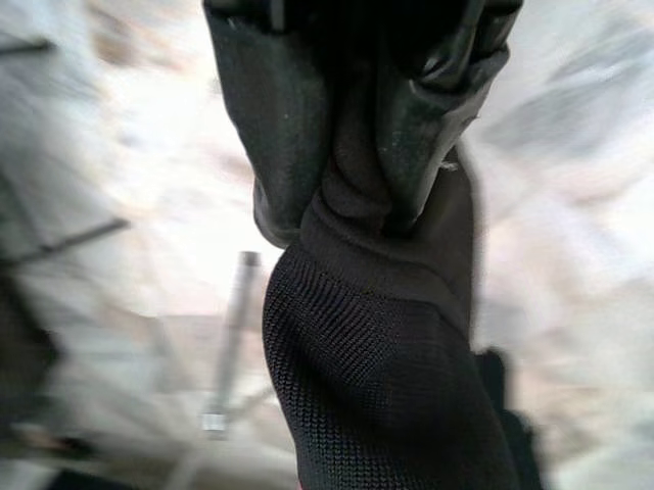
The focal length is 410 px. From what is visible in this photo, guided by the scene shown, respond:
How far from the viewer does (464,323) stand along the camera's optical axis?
3.48 inches

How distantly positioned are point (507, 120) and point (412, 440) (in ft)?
2.26

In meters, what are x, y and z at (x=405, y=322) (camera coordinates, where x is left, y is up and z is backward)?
(-0.014, -0.012, -0.074)

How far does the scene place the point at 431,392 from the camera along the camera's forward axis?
0.07 meters

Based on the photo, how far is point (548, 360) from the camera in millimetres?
865

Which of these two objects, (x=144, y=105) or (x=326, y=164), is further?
(x=144, y=105)

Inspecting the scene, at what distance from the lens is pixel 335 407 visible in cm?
7.0

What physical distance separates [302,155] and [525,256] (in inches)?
31.98

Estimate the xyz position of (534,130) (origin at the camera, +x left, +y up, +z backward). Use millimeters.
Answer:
(-335, 200, -648)

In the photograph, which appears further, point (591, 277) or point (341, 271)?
point (591, 277)

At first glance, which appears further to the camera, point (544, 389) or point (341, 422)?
point (544, 389)

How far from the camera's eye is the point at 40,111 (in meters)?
0.86

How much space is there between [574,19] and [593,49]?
0.165ft

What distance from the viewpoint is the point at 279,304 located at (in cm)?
7.2

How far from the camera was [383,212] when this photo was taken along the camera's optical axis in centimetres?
7.0

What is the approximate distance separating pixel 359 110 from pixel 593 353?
0.97 meters

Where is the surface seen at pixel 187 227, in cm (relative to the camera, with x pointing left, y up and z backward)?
(31.6, 6.2, -91.9)

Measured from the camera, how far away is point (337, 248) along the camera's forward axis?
0.07 metres

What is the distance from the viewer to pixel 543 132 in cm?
64.6

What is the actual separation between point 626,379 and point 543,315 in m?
0.23

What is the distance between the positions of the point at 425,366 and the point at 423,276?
0.02m
